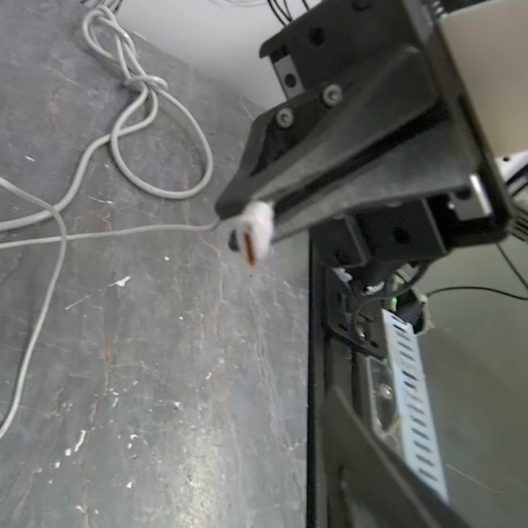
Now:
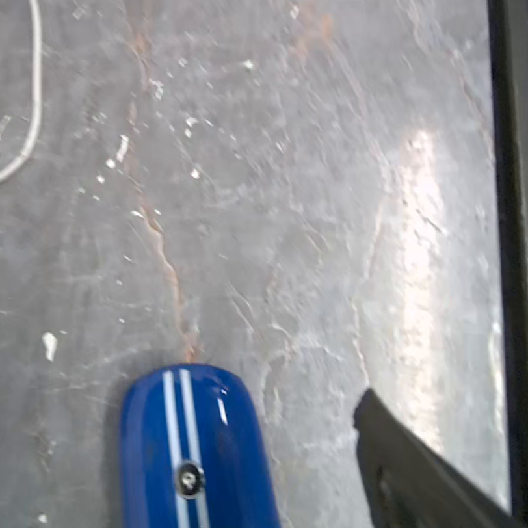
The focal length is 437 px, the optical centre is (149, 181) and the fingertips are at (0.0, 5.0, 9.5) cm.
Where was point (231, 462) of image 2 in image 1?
out of view
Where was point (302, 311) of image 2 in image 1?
out of view
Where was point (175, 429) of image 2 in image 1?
out of view
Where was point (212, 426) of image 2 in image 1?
out of view
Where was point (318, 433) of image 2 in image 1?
out of view
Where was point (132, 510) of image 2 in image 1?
out of view
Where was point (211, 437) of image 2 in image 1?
out of view
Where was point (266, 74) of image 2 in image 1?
[187, 417]
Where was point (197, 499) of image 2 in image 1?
out of view
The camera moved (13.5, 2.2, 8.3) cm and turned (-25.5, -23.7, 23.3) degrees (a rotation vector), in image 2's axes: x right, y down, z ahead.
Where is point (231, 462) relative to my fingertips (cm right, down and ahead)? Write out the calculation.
Same point in image 1: out of view, so can't triangulate
Depth by eye ≈ 15.3 cm
Right of the camera ≈ 2.9 cm
Down from the camera ≈ 9.2 cm
From the fingertips = (right, down, depth) - fingertips = (2.9, 9.2, 15.3) - (0.0, 5.0, 9.5) = (2.9, 4.2, 5.8) cm
Is that point where the fingertips would close? no
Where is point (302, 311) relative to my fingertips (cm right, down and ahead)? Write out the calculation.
Same point in image 1: out of view, so can't triangulate
Depth by eye ≈ 19.1 cm
Right of the camera ≈ 6.7 cm
Down from the camera ≈ 5.3 cm
From the fingertips = (right, down, depth) - fingertips = (6.7, 5.3, 19.1) - (0.0, 5.0, 9.5) = (6.7, 0.3, 9.6) cm
Is that point where the fingertips would close? no
